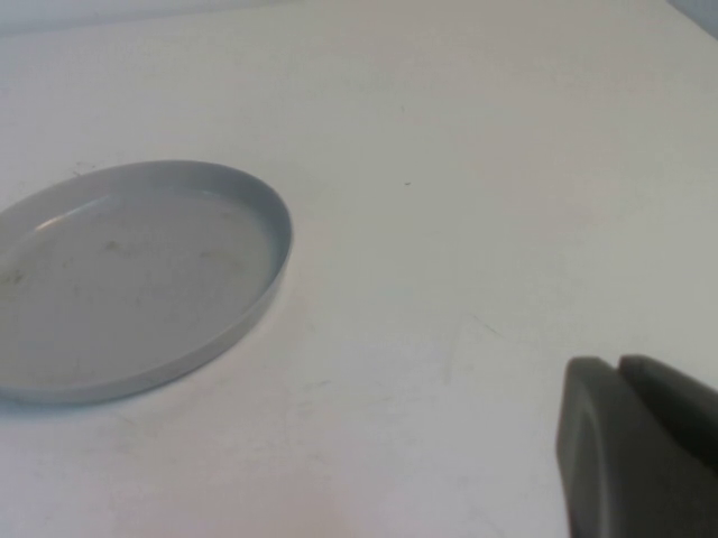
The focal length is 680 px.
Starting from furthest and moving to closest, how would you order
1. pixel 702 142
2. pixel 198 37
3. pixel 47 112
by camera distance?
1. pixel 198 37
2. pixel 47 112
3. pixel 702 142

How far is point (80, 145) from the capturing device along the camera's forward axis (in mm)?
493

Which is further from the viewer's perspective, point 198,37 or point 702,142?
point 198,37

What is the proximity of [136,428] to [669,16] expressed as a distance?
576 millimetres

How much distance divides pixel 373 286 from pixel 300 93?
0.24 meters

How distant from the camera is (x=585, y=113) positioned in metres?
0.49

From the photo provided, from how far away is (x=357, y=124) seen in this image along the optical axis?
49.6 centimetres

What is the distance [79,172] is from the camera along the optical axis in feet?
1.53

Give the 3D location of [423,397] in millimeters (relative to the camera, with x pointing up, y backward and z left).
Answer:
(-51, -304, -30)

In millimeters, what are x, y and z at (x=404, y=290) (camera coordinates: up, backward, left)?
(-4, -358, -25)

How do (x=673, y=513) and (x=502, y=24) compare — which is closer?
(x=673, y=513)

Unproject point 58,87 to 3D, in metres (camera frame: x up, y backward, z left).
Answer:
(0.163, -0.570, 0.247)

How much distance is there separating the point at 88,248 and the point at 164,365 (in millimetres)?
126

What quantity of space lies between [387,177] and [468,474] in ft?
0.73

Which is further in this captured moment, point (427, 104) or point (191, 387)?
point (427, 104)

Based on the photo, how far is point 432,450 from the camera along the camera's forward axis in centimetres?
28.3

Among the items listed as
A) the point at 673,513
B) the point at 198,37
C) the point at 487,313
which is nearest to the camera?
the point at 673,513

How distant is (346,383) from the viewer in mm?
312

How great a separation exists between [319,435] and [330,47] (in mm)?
416

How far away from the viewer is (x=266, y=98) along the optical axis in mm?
536

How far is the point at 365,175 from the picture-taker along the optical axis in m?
0.45

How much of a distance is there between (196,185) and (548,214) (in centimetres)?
21.5

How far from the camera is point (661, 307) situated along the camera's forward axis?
1.111 ft
